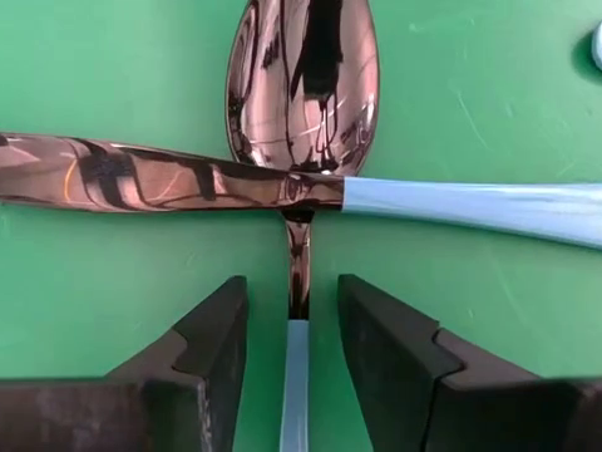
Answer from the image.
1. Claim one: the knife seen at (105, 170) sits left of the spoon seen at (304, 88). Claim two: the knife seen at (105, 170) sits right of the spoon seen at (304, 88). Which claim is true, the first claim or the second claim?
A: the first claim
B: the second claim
A
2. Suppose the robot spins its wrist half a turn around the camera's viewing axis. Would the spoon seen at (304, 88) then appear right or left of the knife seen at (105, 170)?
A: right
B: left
B
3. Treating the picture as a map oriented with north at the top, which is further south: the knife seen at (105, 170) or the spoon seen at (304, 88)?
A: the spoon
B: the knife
B
